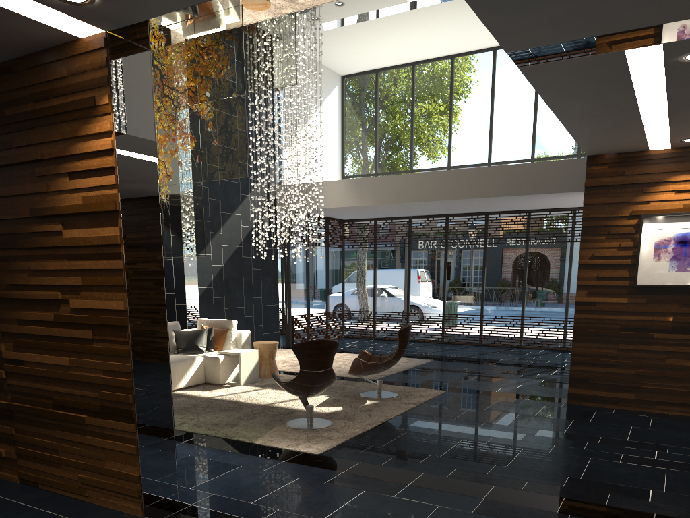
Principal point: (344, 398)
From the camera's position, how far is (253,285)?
11.2 metres

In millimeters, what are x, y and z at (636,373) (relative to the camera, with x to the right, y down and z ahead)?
(3285, -286, 6549)

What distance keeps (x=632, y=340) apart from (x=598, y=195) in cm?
164

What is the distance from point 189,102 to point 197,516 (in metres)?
3.12

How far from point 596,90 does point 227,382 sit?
222 inches

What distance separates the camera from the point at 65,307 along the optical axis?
372 cm

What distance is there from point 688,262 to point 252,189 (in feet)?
22.7

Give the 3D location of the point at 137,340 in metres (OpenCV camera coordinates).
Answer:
(-1.26, -0.35, 3.53)

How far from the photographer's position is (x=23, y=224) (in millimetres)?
3776

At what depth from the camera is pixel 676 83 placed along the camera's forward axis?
13.1ft

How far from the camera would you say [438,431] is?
5760mm

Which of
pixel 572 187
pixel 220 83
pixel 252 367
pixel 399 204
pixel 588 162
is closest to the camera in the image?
pixel 220 83

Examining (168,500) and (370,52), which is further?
(370,52)

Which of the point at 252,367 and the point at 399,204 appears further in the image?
the point at 399,204

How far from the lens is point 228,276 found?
10576 millimetres

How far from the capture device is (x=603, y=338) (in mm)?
6673

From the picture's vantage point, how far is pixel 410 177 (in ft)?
34.3

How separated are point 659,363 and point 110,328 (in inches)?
224

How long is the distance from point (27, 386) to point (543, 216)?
10417mm

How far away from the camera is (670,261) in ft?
20.3

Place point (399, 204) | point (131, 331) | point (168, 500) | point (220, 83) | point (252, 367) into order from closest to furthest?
point (131, 331), point (168, 500), point (220, 83), point (252, 367), point (399, 204)

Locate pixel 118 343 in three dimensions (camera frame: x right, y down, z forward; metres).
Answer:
(-1.37, -0.33, 3.53)

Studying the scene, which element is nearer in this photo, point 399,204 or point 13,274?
point 13,274
